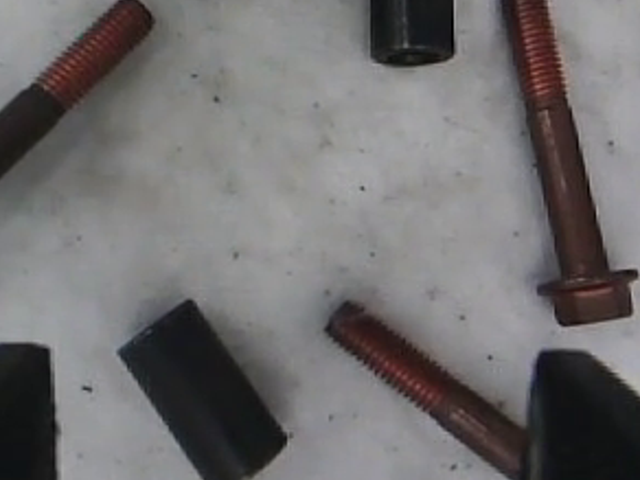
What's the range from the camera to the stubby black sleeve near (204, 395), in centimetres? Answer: Roughly 20.2 cm from the viewpoint.
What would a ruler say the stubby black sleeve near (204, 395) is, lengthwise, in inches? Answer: Around 1.3 in, longest side.
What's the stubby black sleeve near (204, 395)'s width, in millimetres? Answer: It measures about 17 mm.
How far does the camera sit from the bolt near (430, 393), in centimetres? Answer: Maybe 21.3 cm.
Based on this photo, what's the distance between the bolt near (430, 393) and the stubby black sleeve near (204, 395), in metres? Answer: My estimate is 0.045 m.
